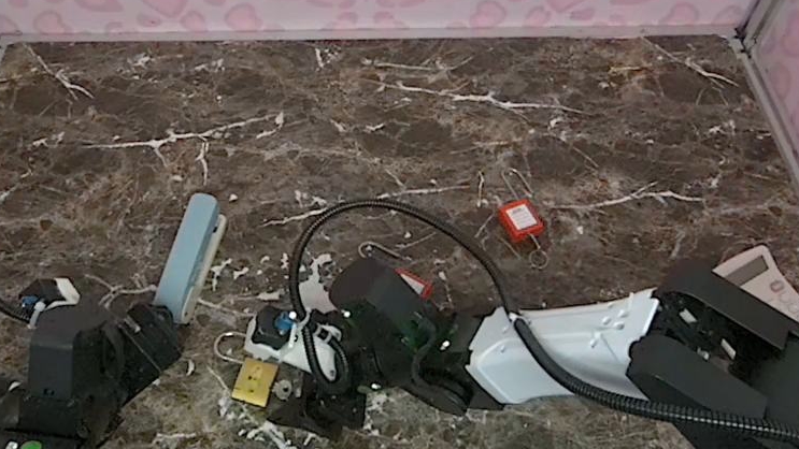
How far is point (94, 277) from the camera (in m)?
0.975
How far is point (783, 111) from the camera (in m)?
1.196
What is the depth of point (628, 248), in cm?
99.7
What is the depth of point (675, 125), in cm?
112.3
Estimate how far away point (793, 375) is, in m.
0.496
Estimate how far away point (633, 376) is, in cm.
49.5
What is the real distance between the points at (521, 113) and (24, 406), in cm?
75.0
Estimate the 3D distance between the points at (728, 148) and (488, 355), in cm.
63.7
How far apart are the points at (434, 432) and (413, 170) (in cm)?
33.9
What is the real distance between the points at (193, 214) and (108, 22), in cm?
43.0
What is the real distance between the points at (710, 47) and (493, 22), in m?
0.324
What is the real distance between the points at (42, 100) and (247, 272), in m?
0.419
